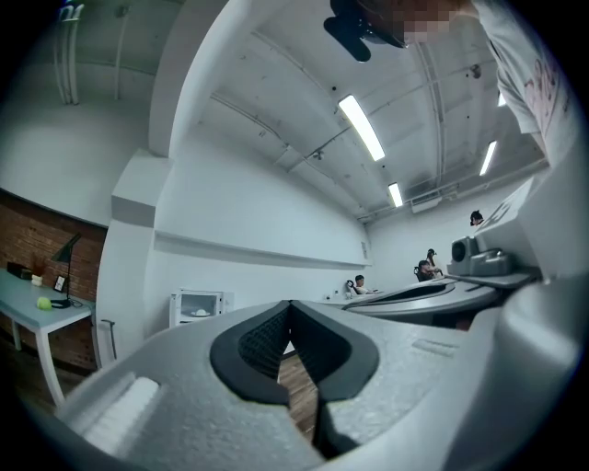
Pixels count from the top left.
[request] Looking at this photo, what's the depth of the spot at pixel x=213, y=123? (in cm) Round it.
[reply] I'd say 153cm.
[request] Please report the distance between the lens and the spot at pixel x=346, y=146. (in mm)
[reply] Looks like 2250mm.
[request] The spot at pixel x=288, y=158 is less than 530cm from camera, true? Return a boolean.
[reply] true
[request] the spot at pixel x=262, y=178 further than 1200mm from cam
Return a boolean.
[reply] true
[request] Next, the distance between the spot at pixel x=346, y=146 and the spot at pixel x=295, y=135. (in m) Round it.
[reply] It comes to 0.98m.
